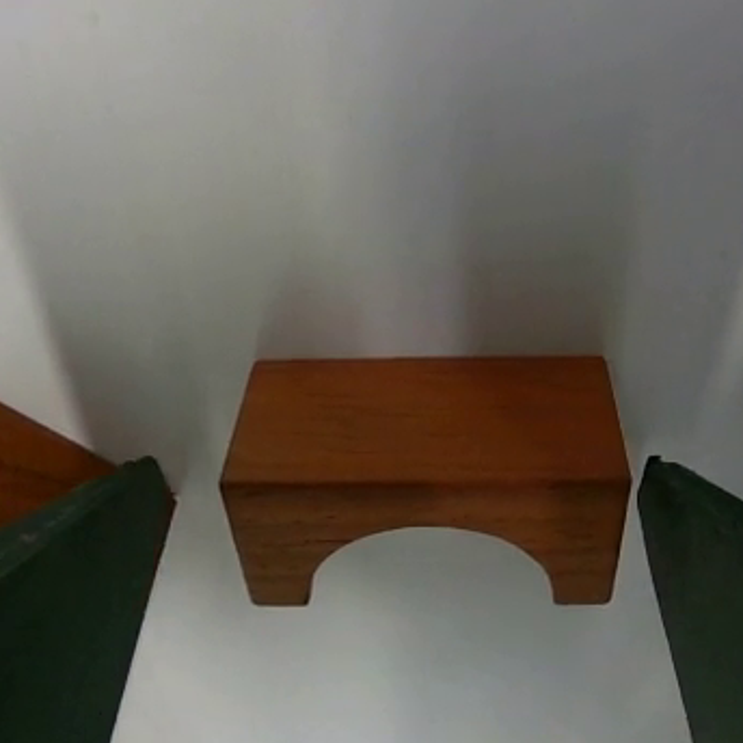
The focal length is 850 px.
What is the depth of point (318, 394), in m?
0.136
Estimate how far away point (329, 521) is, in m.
0.126
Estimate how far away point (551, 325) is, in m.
0.137
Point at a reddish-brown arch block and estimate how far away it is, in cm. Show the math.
Pixel: (504, 448)
Opposite edges: (221, 480), (629, 480)
Apparent span = 629 - 221 = 408 px
True span ~ 5.9 cm
Distance = focal length * true span / apparent span = 850 * 5.9 / 408 = 12.3 cm
